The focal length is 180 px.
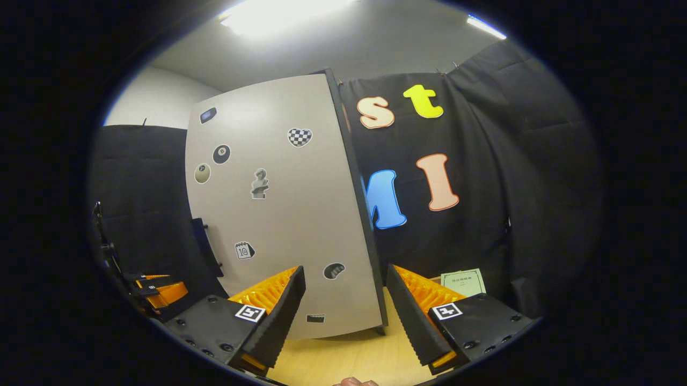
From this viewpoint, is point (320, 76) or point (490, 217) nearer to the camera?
point (320, 76)

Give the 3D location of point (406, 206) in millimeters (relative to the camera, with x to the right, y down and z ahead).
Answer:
(302, 49, 789)

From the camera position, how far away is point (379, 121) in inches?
32.90

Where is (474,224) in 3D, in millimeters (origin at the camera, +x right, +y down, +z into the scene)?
(671, 163, 691)

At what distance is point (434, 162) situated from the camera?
2.541ft

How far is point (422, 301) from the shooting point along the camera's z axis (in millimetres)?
81

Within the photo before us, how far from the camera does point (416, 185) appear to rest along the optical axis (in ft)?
2.580

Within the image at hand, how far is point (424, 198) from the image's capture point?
0.775 metres

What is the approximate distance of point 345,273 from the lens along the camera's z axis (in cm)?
33.9

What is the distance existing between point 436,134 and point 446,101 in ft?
1.046

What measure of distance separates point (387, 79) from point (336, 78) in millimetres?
344

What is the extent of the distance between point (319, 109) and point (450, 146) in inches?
30.05

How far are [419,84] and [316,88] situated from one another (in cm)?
92.3

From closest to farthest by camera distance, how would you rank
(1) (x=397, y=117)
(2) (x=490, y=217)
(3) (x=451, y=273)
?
(3) (x=451, y=273)
(2) (x=490, y=217)
(1) (x=397, y=117)

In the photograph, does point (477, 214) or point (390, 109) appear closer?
point (477, 214)

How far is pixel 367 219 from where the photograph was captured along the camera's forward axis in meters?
0.329

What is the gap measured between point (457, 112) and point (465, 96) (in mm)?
155

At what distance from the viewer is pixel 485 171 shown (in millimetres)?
641

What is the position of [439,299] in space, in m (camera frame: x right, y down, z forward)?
(0.060, 0.074, 0.077)

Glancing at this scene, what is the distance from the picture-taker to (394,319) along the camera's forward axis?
0.464 meters

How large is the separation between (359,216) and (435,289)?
0.244 meters

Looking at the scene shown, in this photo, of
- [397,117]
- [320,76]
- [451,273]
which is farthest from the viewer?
[397,117]

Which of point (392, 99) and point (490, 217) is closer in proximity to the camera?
point (490, 217)
